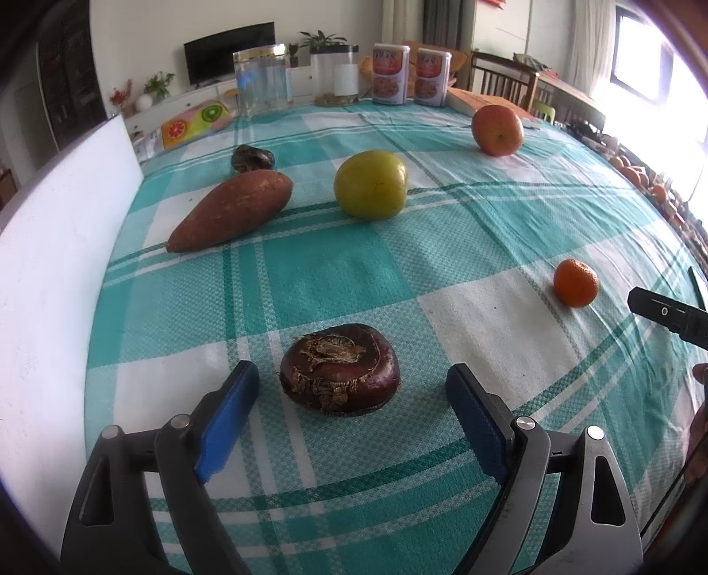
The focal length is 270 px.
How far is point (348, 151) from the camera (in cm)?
25.3
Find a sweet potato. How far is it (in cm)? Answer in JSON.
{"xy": [247, 200], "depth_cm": 14.9}
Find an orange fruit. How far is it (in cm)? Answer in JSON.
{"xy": [576, 284], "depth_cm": 12.4}
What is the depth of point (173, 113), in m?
1.710
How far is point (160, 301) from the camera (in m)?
0.138
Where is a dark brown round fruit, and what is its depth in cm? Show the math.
Location: (343, 370)
Edge pixels: (282, 386), (397, 359)
Span in pixels = sqrt((397 - 282)^2 + (386 - 359)^2) = 118 px
True span ≈ 4.3 cm
Depth = focal length * true span / span in pixels = 270 * 4.3 / 118 = 9.8 cm
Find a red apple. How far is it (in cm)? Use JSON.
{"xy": [498, 130], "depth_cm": 23.8}
